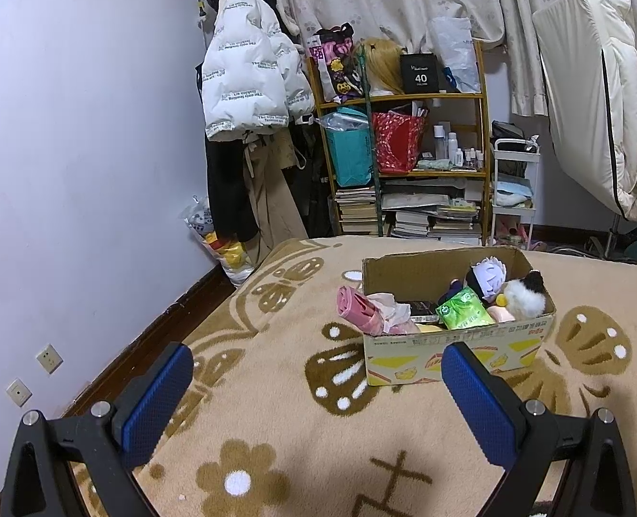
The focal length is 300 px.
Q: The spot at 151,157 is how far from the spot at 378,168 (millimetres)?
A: 969 millimetres.
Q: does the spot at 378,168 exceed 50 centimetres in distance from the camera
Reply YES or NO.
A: YES.
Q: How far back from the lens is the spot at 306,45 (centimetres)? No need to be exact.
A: 104 centimetres.
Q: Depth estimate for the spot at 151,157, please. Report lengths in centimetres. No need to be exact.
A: 106 centimetres.
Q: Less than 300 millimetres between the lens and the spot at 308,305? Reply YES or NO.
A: NO.
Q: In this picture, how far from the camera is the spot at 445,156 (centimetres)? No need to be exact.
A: 113 centimetres.
